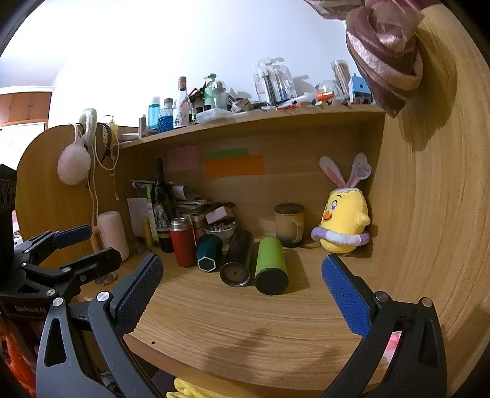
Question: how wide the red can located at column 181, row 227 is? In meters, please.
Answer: Looks like 0.059 m.

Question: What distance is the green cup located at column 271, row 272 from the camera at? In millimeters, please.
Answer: Close to 337 mm.

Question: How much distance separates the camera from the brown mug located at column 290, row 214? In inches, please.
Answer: I'd say 20.4 in.

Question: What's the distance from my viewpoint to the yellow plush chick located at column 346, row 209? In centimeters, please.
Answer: Around 41.7 cm.

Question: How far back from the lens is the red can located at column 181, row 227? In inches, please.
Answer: Around 18.0 in.

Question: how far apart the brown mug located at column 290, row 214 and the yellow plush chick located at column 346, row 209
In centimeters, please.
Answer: Close to 16.0 cm.

